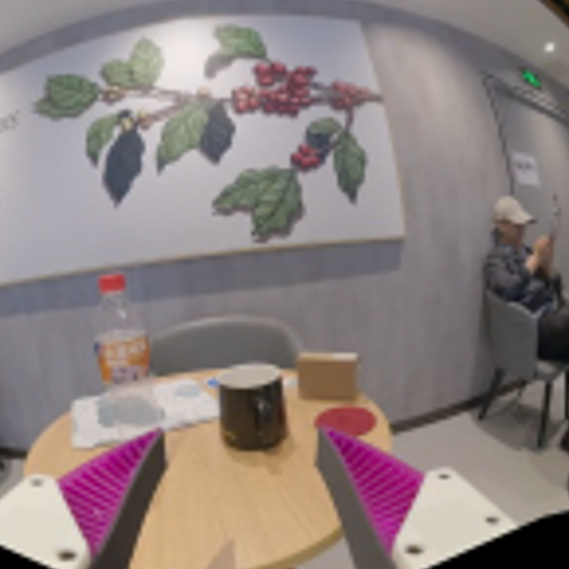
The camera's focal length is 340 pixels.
Query: what's the real distance the round wooden table seen at (233,516) to the leaf mural seen at (194,135)
(Unit: metres) Just the number.
Result: 1.41
Query: Which is closer: the round wooden table seen at (233,516), pixel (233,103)?
Result: round wooden table seen at (233,516)
Query: Of the two, the small brown box seen at (327,374) and the dark cup seen at (249,410), which one is farther back?
Result: small brown box
Query: Which is closer to where the photo was taken from, pixel (449,178) or the leaf mural seen at (194,135)?
Result: leaf mural seen at (194,135)
Query: the depth at pixel (178,417)? (Unit: metres) Just the number.
Result: 0.51
Query: Which is further off, pixel (284,190) or pixel (504,170)?
Result: pixel (504,170)
Query: distance from the small brown box seen at (327,374) to pixel (504,170)? (Unit: metres) Just the number.
Result: 1.96
